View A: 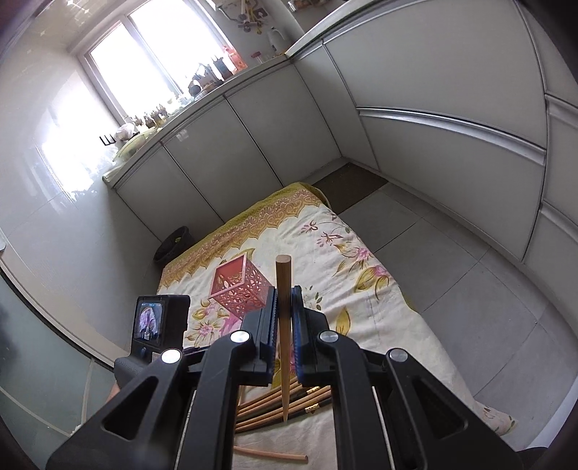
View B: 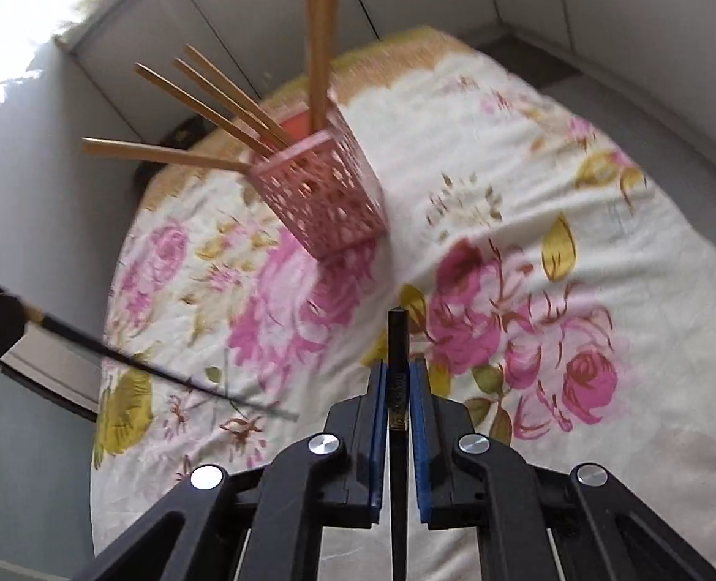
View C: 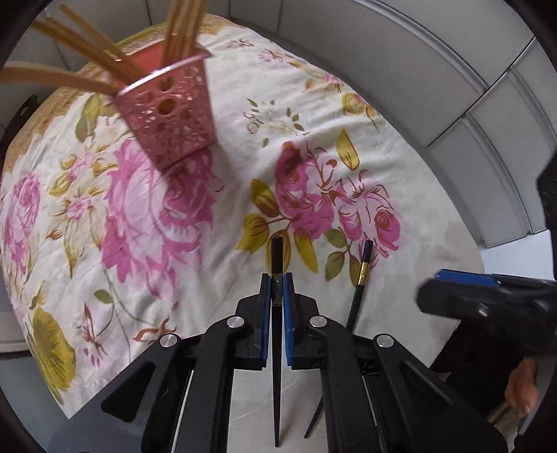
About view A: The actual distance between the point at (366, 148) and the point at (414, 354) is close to 90.3 cm.
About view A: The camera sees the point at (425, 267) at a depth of 60.3 cm.
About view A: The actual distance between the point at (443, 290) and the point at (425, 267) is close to 10.4 cm.
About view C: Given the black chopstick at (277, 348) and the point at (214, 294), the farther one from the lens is the point at (214, 294).
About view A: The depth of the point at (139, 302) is 22.7 cm.
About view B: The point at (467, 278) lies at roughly 23.9 cm from the camera.
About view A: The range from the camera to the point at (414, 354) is 21.6 cm.
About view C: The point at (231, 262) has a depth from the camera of 15.8 cm.
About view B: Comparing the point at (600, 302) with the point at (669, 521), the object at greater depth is the point at (600, 302).
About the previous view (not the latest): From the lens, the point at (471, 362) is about 20.9 cm away.
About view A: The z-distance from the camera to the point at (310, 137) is 114.4 cm.
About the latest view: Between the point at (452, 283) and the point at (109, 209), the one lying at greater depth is the point at (109, 209).
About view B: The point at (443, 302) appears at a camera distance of 23.9 cm.
